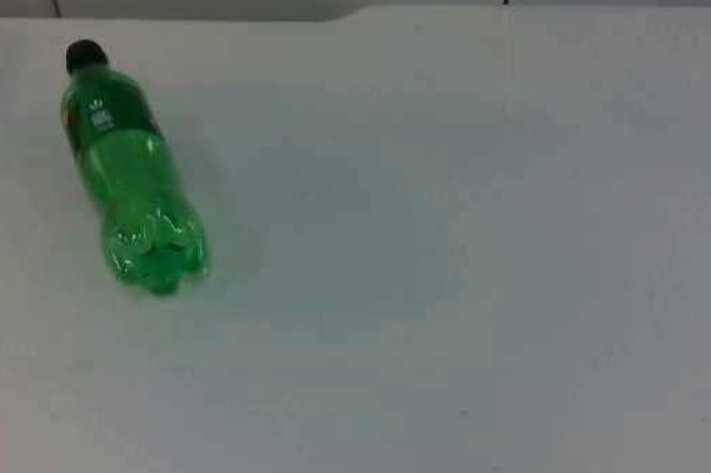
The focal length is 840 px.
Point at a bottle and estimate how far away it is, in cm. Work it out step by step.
Location: (153, 235)
Endpoints: (84, 183), (167, 148)
Size in pixels = sqrt((167 - 84)^2 + (183 - 148)^2) = 90 px
Real size ≈ 5.7 cm
Distance from the camera = focal length * real size / size in pixels = 840 * 5.7 / 90 = 53.2 cm
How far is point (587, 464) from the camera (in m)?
0.443
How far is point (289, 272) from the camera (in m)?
0.538
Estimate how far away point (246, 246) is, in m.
0.554
